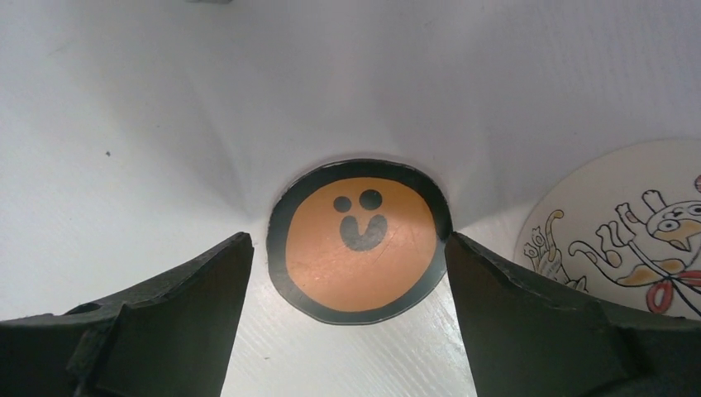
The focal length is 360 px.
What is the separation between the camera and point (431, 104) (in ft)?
0.437

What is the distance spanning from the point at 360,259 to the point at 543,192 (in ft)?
0.274

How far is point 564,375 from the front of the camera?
0.222 feet

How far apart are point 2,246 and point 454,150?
0.220 m

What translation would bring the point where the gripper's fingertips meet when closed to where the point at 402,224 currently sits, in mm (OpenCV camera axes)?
(23, -6, 7)

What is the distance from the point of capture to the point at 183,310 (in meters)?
0.087

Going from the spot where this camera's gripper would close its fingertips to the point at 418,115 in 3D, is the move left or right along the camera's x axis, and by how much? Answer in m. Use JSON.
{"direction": "right", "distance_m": 0.026}

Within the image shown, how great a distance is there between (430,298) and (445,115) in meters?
0.089

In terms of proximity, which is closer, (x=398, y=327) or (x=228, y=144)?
(x=228, y=144)

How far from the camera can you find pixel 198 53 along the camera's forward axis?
0.130 m

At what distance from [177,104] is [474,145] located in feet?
0.384

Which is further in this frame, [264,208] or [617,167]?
[264,208]

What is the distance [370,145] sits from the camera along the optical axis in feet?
0.464

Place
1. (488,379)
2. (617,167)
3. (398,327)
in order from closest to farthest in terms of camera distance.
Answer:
1. (488,379)
2. (617,167)
3. (398,327)

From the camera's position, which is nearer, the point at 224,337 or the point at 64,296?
the point at 224,337

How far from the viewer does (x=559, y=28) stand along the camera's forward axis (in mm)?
120

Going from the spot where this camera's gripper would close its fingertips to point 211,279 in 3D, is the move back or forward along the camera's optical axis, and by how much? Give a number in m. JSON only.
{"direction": "back", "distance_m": 0.046}

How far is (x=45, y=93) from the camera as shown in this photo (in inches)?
5.50

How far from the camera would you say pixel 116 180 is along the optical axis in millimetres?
155

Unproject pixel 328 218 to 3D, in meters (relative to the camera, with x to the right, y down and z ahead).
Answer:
(-0.011, 0.009, 0.157)

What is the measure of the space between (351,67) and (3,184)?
165mm

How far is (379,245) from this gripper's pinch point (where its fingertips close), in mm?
18

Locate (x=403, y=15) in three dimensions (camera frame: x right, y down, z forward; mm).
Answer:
(17, -62, 121)

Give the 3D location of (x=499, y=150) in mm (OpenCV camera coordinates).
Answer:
(57, -19, 139)

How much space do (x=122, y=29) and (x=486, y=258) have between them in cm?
14.9

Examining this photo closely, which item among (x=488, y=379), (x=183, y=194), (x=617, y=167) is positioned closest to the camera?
(x=488, y=379)

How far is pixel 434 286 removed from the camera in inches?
6.69
